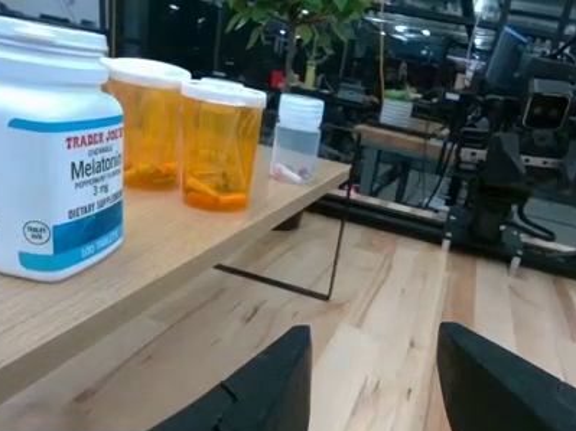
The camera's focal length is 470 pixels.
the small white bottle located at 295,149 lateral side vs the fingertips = left
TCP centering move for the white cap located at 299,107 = left by 1in, then up by 2in
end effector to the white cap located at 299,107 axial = 11in
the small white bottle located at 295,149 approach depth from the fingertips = 11in
